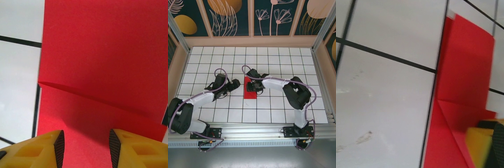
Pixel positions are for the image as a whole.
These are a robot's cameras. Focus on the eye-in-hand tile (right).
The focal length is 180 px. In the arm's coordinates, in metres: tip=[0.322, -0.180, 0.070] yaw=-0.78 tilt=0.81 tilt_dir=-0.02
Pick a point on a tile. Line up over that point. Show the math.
Tile: at (362, 139)
Spot straight below the gripper: (364, 112)
Error right in the picture ≈ -0.002 m
Error up in the picture ≈ -0.020 m
Picture right, in the arm's axes = (cos(yaw), sin(yaw)) = (cos(-0.78), sin(-0.78)) = (0.711, -0.703)
Picture up, in the arm's axes = (-sin(yaw), cos(yaw)) = (0.703, 0.711)
Move = error right × picture right + error up × picture up = -0.002 × (0.711, -0.703) + (-0.020) × (0.703, 0.711) = (-0.015, -0.013) m
Goal = tip + move = (0.322, -0.180) + (-0.015, -0.013) = (0.307, -0.193) m
Length of the move = √((-0.015)² + (-0.013)²) = 0.01985 m
Already lined up (within 0.02 m)? 0.01985 < 0.02, so yes
